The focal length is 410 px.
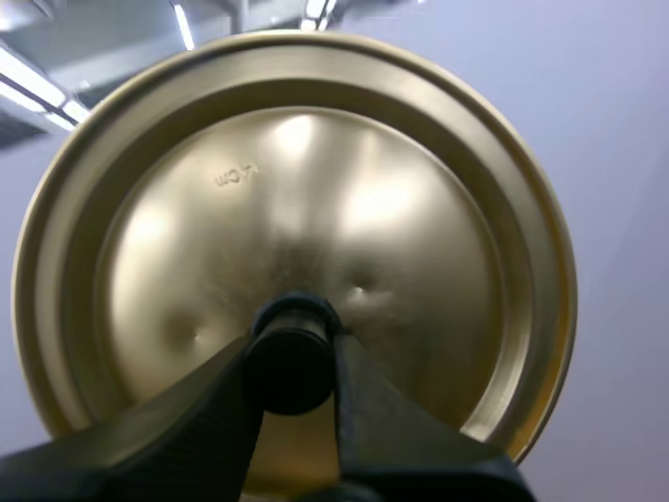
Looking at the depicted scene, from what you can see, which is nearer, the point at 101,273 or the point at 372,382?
the point at 372,382

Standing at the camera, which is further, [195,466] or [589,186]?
[589,186]

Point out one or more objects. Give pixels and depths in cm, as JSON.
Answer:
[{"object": "gold lid", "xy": [418, 241], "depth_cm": 15.5}]

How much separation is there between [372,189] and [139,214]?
89 mm

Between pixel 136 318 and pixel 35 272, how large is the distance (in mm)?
37

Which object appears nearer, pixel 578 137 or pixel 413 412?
pixel 413 412

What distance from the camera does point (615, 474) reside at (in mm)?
520

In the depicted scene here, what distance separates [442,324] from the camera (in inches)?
6.15

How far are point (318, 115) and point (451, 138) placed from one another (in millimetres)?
50

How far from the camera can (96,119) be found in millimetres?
139

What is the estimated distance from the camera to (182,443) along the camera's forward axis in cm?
7.0

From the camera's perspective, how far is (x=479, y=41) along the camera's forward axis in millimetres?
441

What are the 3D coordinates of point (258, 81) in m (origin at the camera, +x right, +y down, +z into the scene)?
(-0.030, -0.060, 0.144)

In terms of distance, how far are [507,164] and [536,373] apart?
0.08 meters

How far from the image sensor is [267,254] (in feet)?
0.50

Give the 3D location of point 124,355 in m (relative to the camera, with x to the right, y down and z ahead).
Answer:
(-0.083, 0.040, 0.155)

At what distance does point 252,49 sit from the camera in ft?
0.47

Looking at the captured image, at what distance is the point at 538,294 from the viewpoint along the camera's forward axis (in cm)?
15.0
